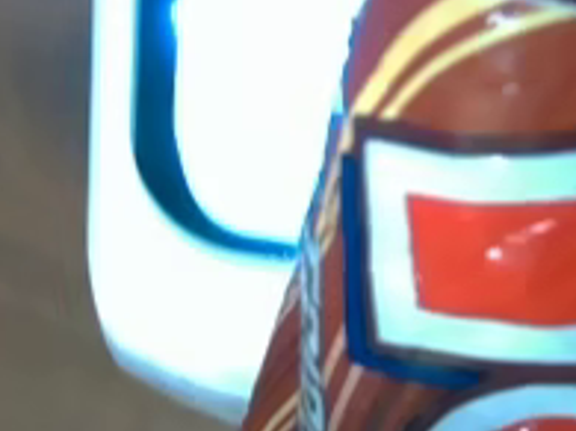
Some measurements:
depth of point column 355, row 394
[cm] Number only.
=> 6.0
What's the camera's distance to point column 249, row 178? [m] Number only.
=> 0.114
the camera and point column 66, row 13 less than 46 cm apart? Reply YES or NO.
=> YES.
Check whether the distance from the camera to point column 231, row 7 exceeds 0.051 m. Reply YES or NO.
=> YES.
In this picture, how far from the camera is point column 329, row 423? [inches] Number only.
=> 2.5
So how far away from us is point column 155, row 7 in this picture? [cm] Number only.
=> 11.7
